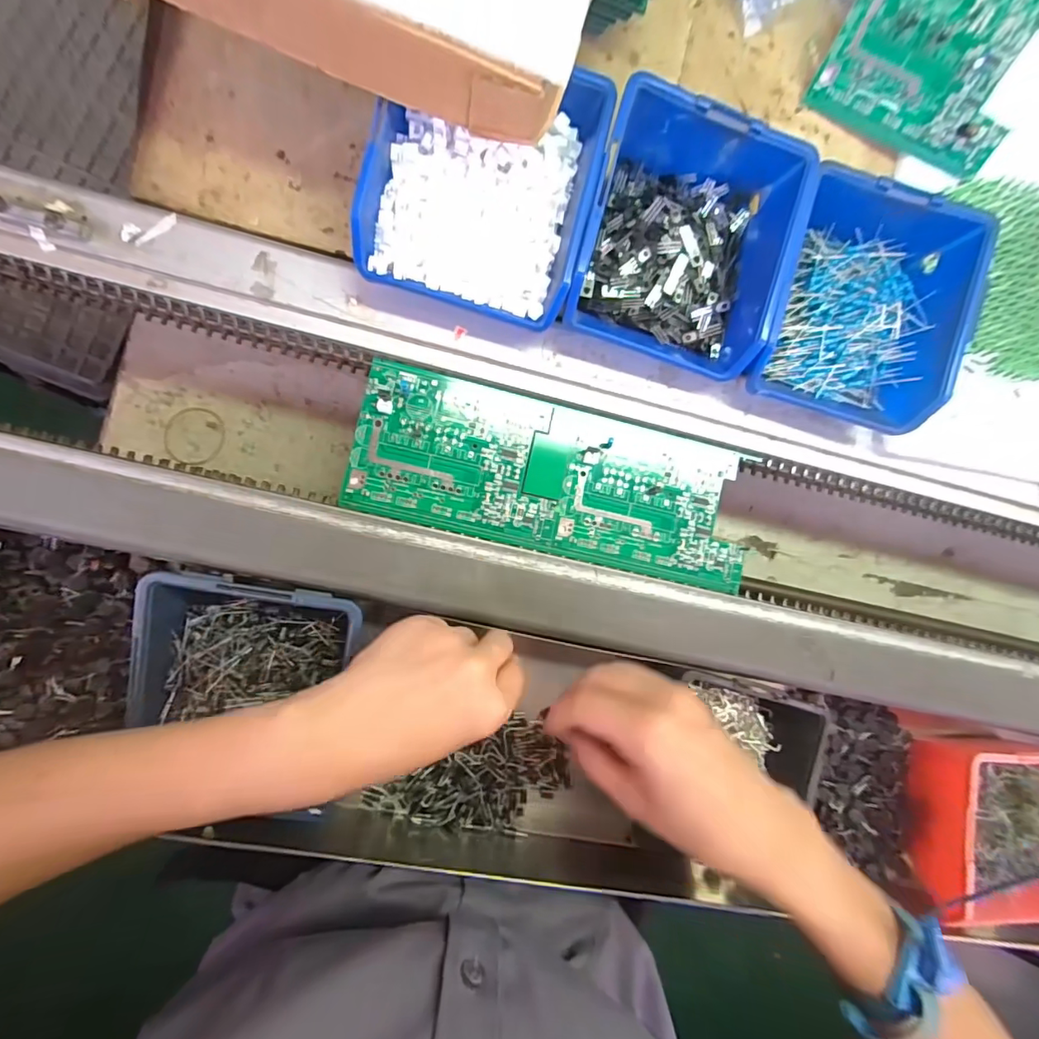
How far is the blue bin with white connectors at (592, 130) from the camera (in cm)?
29.4
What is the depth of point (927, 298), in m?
0.29
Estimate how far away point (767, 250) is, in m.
0.27
